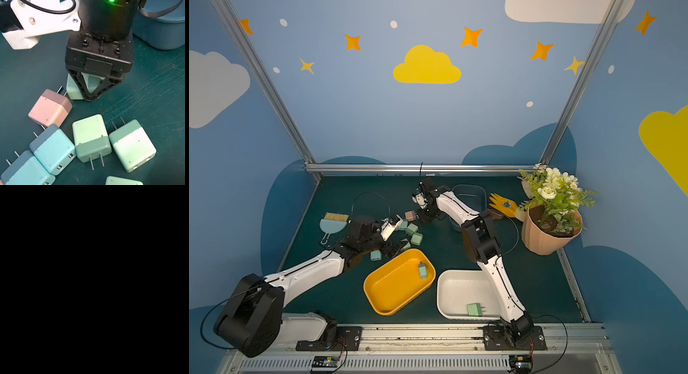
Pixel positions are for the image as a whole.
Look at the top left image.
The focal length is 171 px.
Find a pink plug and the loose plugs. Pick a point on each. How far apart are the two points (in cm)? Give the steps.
Pink plug: pixel (50, 109), depth ≈ 22.1 cm
Loose plugs: pixel (91, 137), depth ≈ 19.9 cm
Gap in the image plane ≈ 6.3 cm
Depth gap = 22.1 − 19.9 = 2.2 cm
Distance = √(gap in the image plane² + depth gap²) = √(6.3² + 2.2²) = 6.7 cm
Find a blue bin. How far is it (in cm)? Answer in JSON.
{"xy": [171, 31], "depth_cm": 24.3}
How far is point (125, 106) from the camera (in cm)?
24.1
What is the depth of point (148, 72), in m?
0.264
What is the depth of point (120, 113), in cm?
23.7
